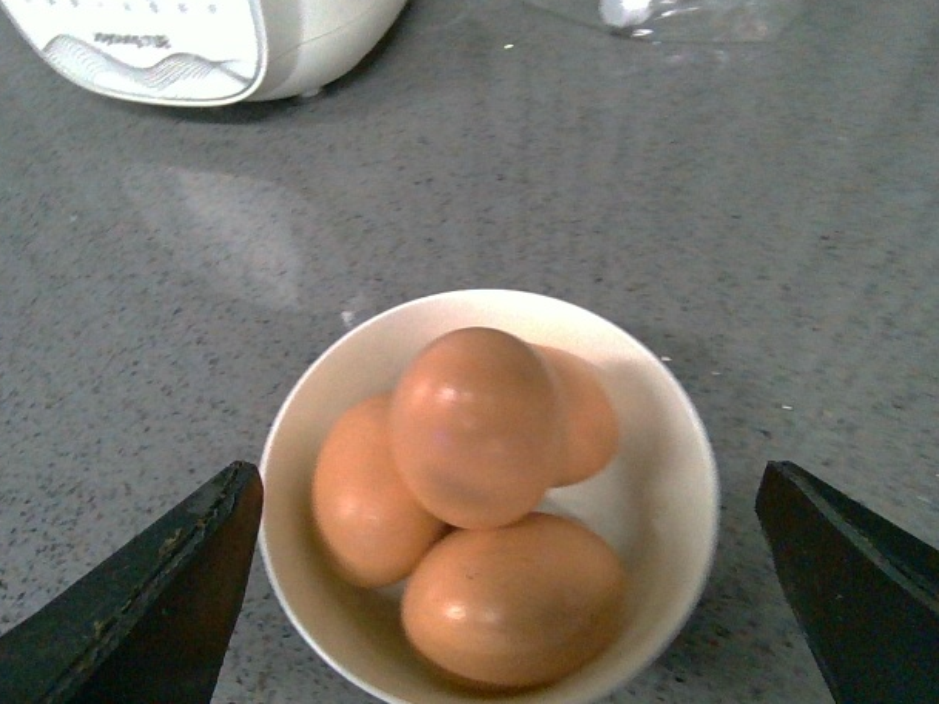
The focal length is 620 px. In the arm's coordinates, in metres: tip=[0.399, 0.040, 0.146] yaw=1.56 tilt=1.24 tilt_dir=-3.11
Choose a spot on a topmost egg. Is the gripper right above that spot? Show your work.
Topmost egg: at (474, 425)
Spot straight below the gripper: (505, 592)
Offset right in the picture ≈ -0.004 m
Offset up in the picture ≈ 0.022 m
Picture right, in the arm's axes = (cos(yaw), sin(yaw)) = (cos(1.56), sin(1.56)) = (0.011, 1.000)
Picture up, in the arm's axes = (-sin(yaw), cos(yaw)) = (-1.000, 0.011)
Move = offset right * picture right + offset up * picture up = -0.004 * (0.011, 1.000) + 0.022 * (-1.000, 0.011) = (-0.022, -0.004) m
New position = tip + move = (0.399, 0.040) + (-0.022, -0.004) = (0.377, 0.036) m
Distance to move = sqrt((-0.022)^2 + (-0.004)^2) = 0.022 m
Lined up (within 0.02 m)? 0.022 >= 0.02, so no
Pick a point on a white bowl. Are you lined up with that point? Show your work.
White bowl: at (691, 465)
Spot straight below the gripper: (505, 592)
Offset right in the picture ≈ 0.049 m
Offset up in the picture ≈ 0.030 m
Picture right, in the arm's axes = (cos(yaw), sin(yaw)) = (cos(1.56), sin(1.56)) = (0.011, 1.000)
Picture up, in the arm's axes = (-sin(yaw), cos(yaw)) = (-1.000, 0.011)
Move = offset right * picture right + offset up * picture up = 0.049 * (0.011, 1.000) + 0.030 * (-1.000, 0.011) = (-0.029, 0.049) m
New position = tip + move = (0.399, 0.040) + (-0.029, 0.049) = (0.370, 0.089) m
Distance to move = sqrt((-0.029)^2 + 0.049^2) = 0.057 m
Lined up (within 0.02 m)? 0.057 >= 0.02, so no
